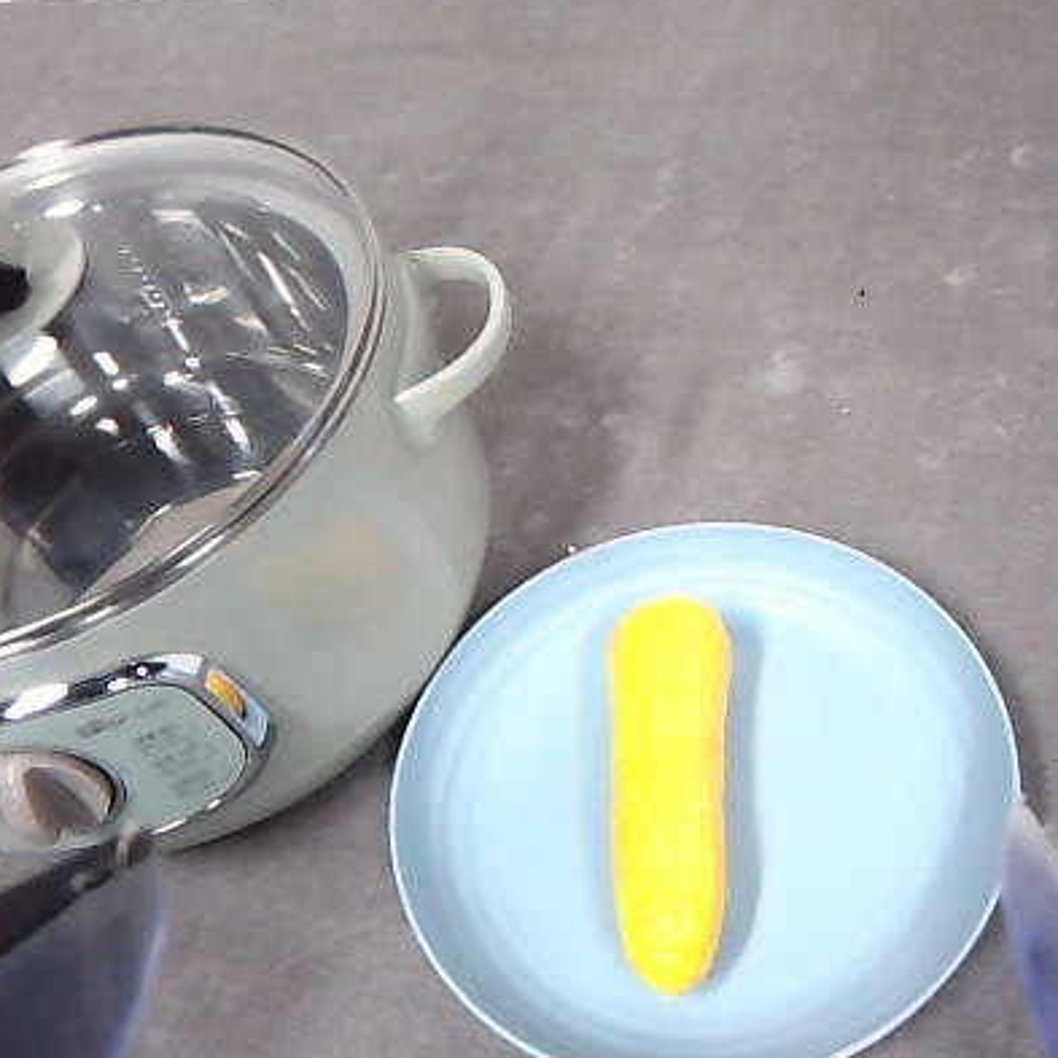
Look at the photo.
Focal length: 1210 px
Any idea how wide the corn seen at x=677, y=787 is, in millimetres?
Around 35 mm.
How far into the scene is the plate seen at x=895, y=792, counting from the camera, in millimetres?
Around 392 mm.
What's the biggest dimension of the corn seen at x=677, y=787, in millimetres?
Around 130 mm.
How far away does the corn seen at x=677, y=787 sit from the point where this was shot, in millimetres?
Around 370 mm.
